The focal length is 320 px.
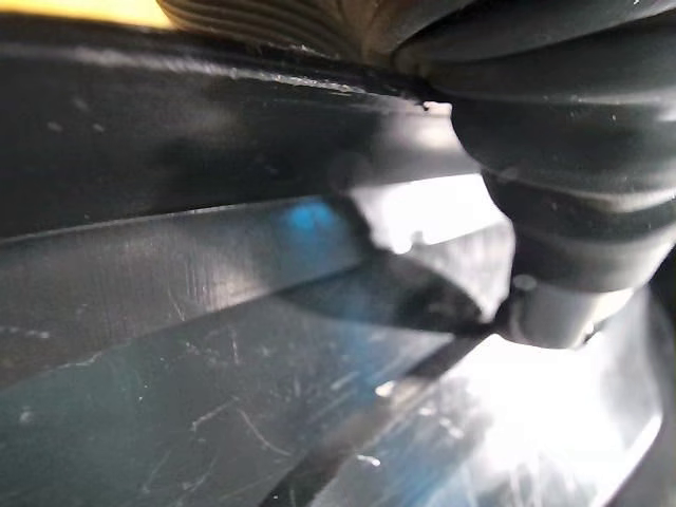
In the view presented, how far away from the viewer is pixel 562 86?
0.070 m

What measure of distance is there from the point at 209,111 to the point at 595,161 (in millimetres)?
83

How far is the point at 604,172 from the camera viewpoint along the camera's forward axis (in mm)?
72

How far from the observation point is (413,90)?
0.072 metres

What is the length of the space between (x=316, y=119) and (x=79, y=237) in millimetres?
59

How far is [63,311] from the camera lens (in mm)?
72

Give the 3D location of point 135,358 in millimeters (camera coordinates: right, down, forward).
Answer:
(-53, 24, 81)

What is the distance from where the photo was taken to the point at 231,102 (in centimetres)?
6.0

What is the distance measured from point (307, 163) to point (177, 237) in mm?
39

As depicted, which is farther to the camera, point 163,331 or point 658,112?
point 163,331

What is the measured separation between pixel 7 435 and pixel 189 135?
7.4cm

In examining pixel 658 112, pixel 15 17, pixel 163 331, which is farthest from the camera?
pixel 163 331

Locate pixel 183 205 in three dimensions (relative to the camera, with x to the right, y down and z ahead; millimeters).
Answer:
(-41, -14, 81)

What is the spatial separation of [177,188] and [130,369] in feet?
0.153

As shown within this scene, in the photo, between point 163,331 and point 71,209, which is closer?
point 71,209

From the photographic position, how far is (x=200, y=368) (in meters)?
0.092

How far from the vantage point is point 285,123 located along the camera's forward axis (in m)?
0.069

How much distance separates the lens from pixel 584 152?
0.243 feet

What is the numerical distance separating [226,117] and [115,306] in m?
0.053

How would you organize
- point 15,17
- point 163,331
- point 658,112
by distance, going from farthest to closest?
point 163,331 > point 658,112 > point 15,17

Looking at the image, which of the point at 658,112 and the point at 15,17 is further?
the point at 658,112

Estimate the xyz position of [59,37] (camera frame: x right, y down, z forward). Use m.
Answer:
(-0.037, -0.029, 0.041)

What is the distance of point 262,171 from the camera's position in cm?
8.2
